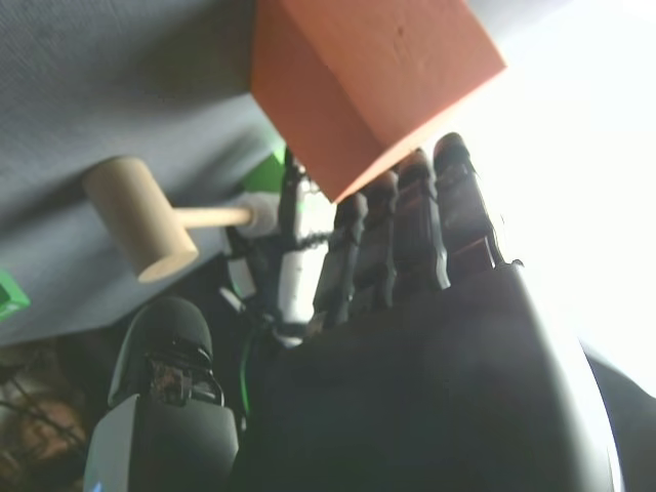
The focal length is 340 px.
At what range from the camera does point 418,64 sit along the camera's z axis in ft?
0.566

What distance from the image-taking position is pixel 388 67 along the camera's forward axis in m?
0.169

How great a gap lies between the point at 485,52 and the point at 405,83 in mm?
51

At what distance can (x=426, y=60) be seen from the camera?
0.174m

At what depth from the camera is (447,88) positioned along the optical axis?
177 mm

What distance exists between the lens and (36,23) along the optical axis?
11.1cm

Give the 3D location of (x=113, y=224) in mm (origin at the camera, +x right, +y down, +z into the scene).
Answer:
(-145, -23, 205)

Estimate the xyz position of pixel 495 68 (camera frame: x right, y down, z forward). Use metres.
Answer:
(0.079, -0.106, 0.184)

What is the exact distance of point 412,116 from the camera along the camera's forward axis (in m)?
0.171

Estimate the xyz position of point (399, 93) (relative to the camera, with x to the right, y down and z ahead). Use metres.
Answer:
(0.024, -0.084, 0.170)

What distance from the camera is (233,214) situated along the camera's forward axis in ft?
1.014

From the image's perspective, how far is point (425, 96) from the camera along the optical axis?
6.84 inches

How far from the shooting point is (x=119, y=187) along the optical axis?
207 mm

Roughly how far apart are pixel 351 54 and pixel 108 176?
0.163 m
